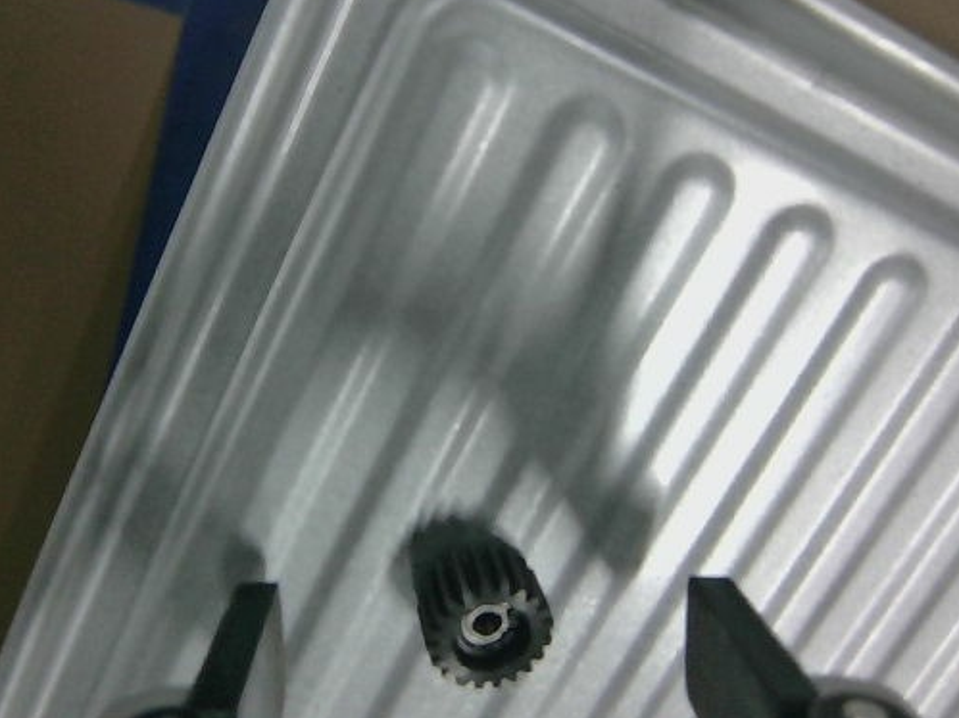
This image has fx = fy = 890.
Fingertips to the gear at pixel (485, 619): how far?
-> 8 millimeters
